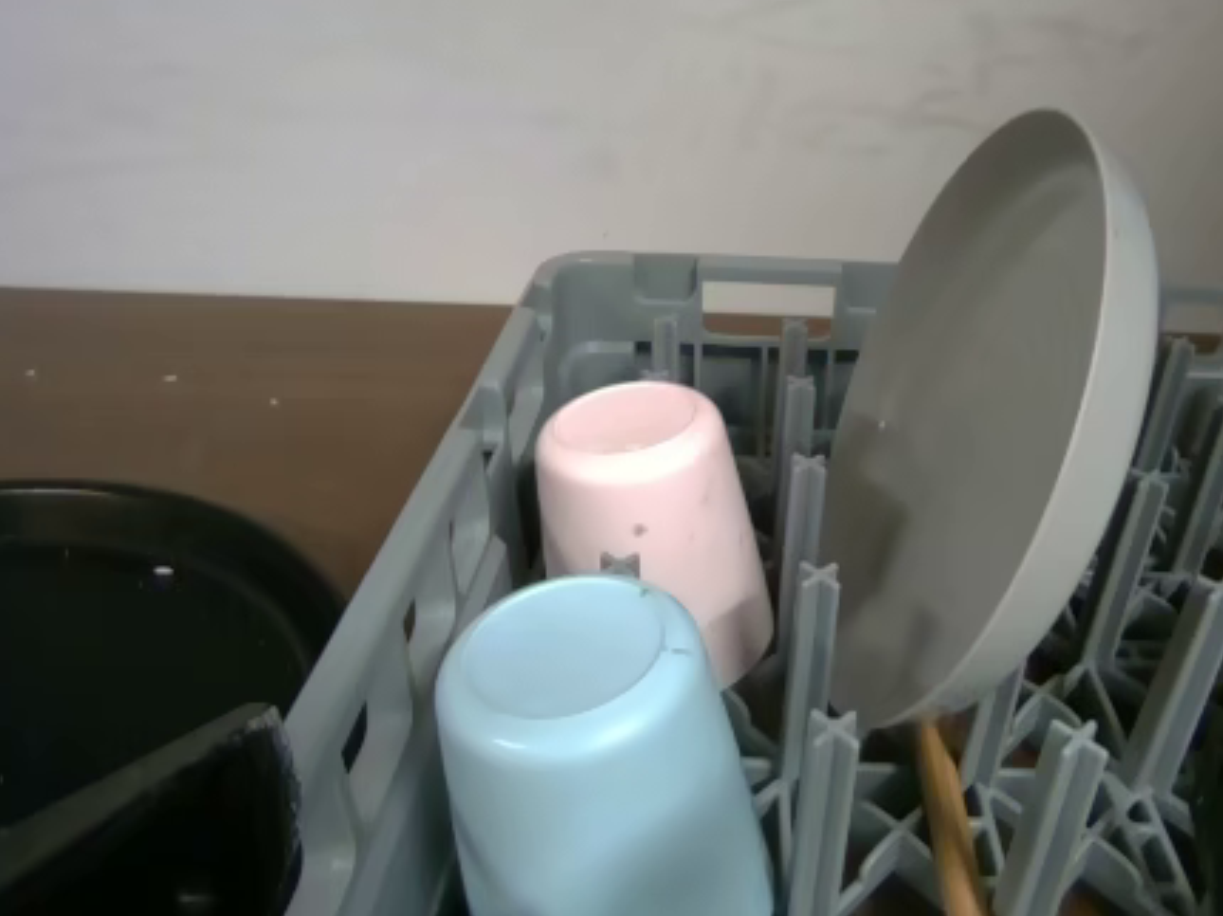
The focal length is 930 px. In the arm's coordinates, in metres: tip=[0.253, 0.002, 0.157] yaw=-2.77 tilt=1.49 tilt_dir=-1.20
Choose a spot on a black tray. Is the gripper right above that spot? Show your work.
Black tray: at (66, 615)
Spot straight below the gripper: below the image
Gap right in the image ~ -0.248 m
Gap up in the image ~ 0.196 m
Image right, in the arm's axes = (cos(yaw), sin(yaw)) = (cos(-2.77), sin(-2.77)) = (-0.932, -0.363)
Image up, in the arm's axes = (-sin(yaw), cos(yaw)) = (0.363, -0.932)
Move = gap right * image right + gap up * image up = -0.248 * (-0.932, -0.363) + 0.196 * (0.363, -0.932) = (0.302, -0.093) m
New position = tip + move = (0.253, 0.002) + (0.302, -0.093) = (0.555, -0.091) m
Length of the move = sqrt(0.302**2 + (-0.093)**2) = 0.316 m
Lined up (within 0.02 m)? 0.316 >= 0.02, so no
